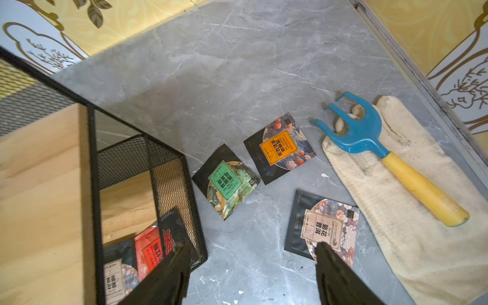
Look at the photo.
* **TCP correction for the cream cloth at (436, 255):** Right 9 inches, down 5 inches.
* **fingertip plane to the yellow handle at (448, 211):** 4 inches.
* **the yellow handle offset from gripper (L/R):** Right 9 inches.
* **the cream cloth along-axis offset from the gripper tips:** 3 inches.
